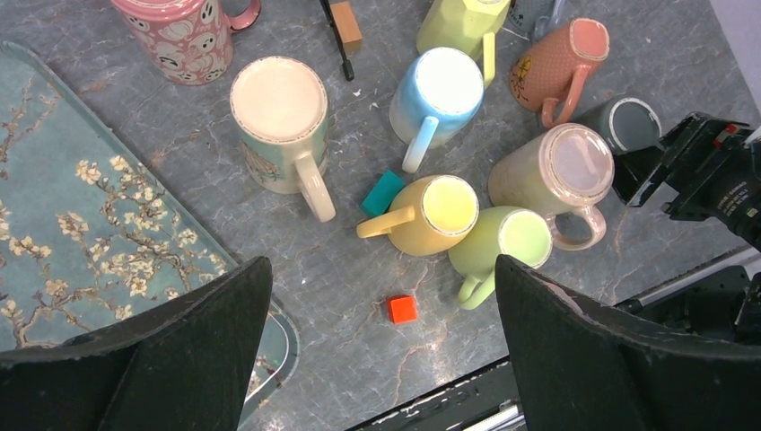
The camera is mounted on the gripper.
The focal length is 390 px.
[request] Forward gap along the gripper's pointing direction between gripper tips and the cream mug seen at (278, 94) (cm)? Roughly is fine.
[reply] 18
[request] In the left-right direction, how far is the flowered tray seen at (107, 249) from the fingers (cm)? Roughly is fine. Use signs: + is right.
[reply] -27
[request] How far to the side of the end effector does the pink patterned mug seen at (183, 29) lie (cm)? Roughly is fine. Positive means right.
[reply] -17
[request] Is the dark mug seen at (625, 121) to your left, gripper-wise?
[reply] no
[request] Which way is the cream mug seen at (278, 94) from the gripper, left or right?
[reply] left
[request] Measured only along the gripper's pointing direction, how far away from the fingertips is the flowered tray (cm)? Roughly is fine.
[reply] 14
